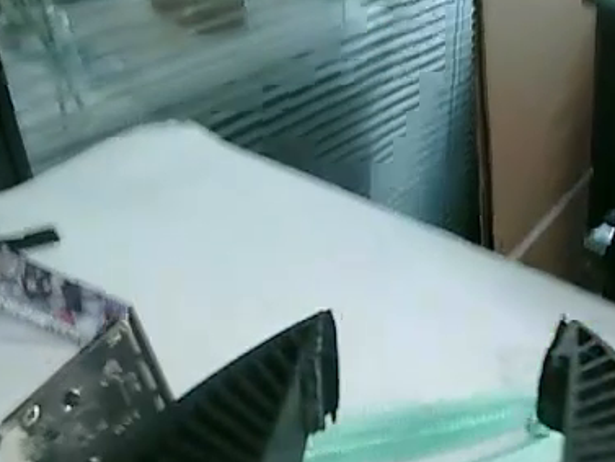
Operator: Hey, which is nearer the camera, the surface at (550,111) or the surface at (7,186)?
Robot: Of the surface at (550,111) and the surface at (7,186), the shallower in depth is the surface at (7,186).
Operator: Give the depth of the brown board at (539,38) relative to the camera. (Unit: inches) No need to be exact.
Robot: Relative to the camera, the brown board at (539,38) sits at a depth of 45 inches.
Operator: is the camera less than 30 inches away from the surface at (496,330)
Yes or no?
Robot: yes
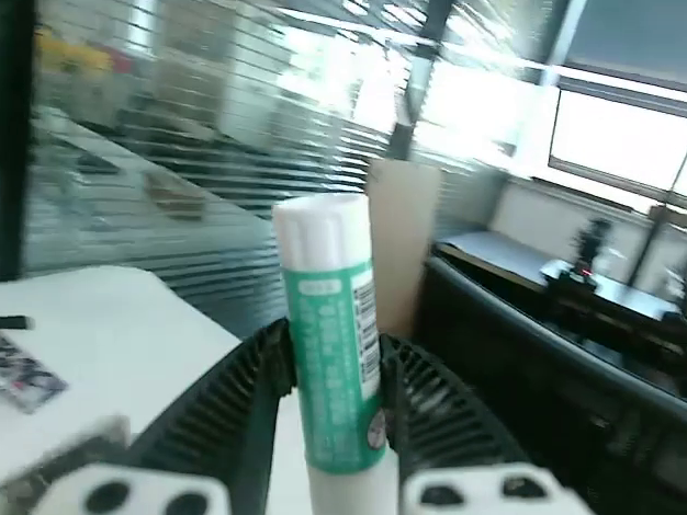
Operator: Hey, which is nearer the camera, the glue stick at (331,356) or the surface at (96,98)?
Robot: Of the glue stick at (331,356) and the surface at (96,98), the shallower in depth is the glue stick at (331,356).
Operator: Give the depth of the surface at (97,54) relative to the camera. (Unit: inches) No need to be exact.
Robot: Relative to the camera, the surface at (97,54) sits at a depth of 25 inches.
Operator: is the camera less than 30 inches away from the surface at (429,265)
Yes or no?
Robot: yes
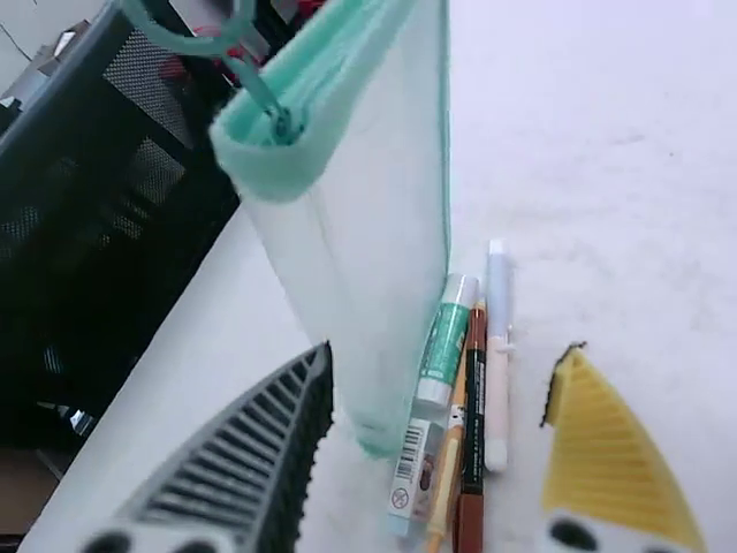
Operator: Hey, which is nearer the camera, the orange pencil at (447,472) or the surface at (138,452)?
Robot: Of the orange pencil at (447,472) and the surface at (138,452), the shallower in depth is the orange pencil at (447,472).
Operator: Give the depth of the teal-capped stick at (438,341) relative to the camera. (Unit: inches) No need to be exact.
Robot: Relative to the camera, the teal-capped stick at (438,341) sits at a depth of 12 inches.
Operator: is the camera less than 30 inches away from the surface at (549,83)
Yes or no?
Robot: yes
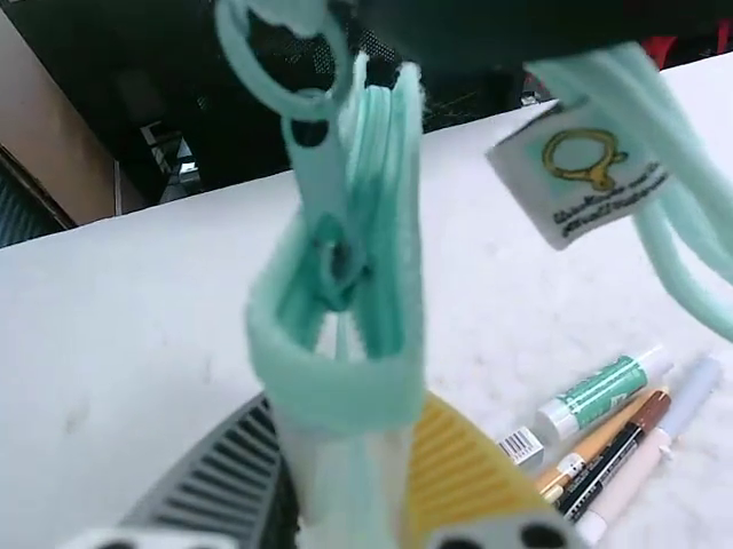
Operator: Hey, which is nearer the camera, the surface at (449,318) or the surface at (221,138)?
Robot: Of the surface at (449,318) and the surface at (221,138), the shallower in depth is the surface at (449,318).
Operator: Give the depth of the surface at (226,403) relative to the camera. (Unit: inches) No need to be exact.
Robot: Relative to the camera, the surface at (226,403) sits at a depth of 12 inches.
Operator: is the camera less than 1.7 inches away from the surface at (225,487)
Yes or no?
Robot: no
